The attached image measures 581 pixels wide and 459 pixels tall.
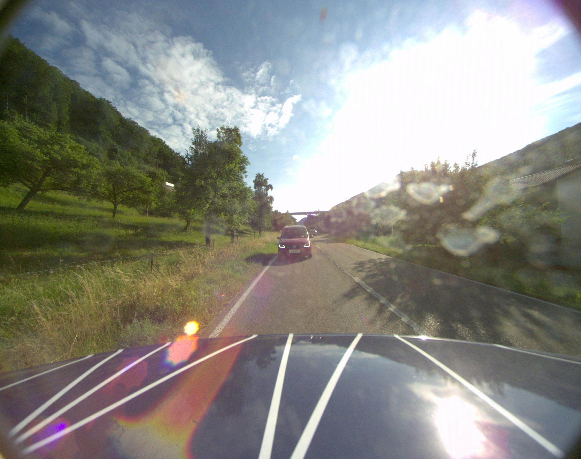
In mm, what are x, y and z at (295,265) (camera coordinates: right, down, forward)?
(156, 1548, 9353)

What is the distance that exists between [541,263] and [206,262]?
17374mm

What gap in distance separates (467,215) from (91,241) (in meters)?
19.8

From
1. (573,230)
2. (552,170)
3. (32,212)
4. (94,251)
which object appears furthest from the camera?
(552,170)

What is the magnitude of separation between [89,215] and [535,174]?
47772mm

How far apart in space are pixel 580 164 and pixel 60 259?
134 feet

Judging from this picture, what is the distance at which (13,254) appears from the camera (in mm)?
8352

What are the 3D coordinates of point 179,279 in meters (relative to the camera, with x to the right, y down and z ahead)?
(-3.81, 1.61, 6.93)

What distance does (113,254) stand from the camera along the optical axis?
10.4 m

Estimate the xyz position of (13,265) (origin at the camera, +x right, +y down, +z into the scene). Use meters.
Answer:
(-10.23, 1.23, 7.50)

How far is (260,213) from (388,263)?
28194 mm

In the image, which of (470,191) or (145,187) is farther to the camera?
(145,187)

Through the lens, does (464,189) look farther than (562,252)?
No

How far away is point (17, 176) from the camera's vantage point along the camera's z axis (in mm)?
13343

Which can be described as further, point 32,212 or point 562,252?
point 32,212

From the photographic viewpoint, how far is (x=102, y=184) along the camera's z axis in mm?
17830

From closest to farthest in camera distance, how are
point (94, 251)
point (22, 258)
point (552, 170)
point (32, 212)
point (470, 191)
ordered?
point (22, 258), point (94, 251), point (470, 191), point (32, 212), point (552, 170)

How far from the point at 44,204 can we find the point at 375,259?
30.0 m

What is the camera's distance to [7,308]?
3.66 metres

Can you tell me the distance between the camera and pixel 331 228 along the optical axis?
59.2 meters

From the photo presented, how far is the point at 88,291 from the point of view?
5068mm

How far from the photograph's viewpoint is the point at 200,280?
6.75 meters

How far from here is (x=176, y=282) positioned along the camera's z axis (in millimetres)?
6126
